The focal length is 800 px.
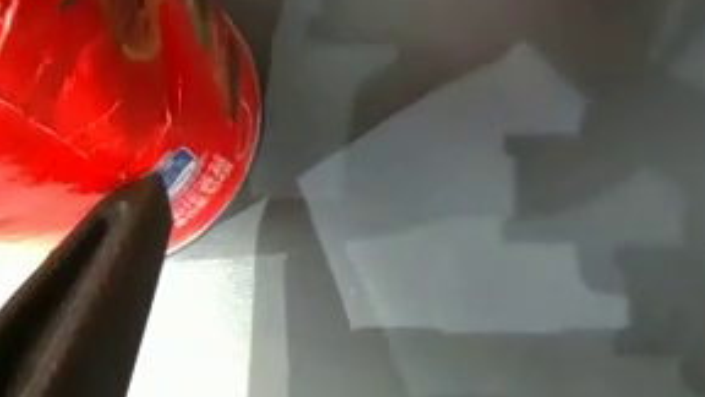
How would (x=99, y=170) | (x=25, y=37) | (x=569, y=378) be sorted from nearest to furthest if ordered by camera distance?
(x=25, y=37) < (x=99, y=170) < (x=569, y=378)

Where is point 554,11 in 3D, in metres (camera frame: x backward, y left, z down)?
(-0.190, -0.049, -0.045)

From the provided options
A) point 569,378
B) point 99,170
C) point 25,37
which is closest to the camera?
point 25,37

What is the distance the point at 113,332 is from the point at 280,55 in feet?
0.339

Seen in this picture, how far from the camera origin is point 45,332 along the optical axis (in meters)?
0.092

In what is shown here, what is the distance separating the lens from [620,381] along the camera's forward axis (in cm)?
17.1

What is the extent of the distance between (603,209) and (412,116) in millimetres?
49

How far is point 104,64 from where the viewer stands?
0.349 feet

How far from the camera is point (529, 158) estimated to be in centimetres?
18.2

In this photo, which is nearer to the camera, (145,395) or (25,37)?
(25,37)

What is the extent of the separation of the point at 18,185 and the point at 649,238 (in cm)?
13.1

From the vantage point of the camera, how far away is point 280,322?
0.177 m

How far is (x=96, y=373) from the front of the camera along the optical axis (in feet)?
0.314

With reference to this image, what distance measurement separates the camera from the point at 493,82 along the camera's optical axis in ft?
0.612

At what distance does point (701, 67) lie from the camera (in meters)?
0.185

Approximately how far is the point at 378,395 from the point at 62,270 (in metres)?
0.091

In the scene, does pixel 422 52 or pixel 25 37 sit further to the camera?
pixel 422 52

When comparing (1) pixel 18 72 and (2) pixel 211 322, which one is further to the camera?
(2) pixel 211 322

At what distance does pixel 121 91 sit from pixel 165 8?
0.016m

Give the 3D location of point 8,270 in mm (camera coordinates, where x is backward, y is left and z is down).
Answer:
(-182, 75, 16)

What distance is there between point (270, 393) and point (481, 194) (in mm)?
64

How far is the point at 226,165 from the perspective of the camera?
16.5 cm

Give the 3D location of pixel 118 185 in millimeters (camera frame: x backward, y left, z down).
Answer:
(-124, 35, -2)
